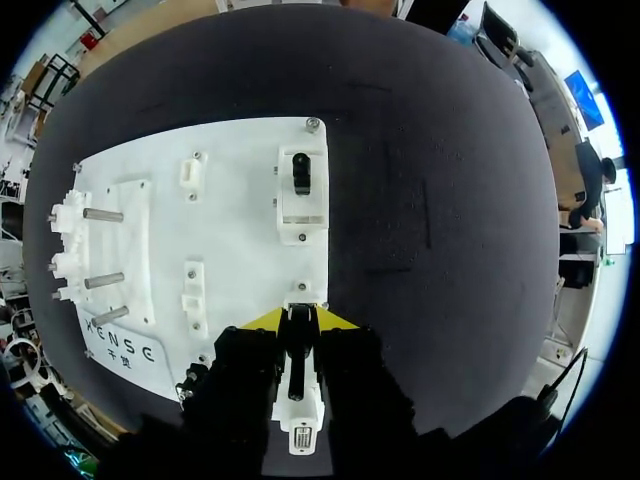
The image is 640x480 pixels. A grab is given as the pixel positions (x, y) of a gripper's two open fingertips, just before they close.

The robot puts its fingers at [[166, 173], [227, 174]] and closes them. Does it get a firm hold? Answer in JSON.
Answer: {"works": true}

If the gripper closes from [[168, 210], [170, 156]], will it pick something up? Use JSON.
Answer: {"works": false, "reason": "misses"}

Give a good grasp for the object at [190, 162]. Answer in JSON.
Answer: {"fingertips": [[175, 180], [214, 177]]}

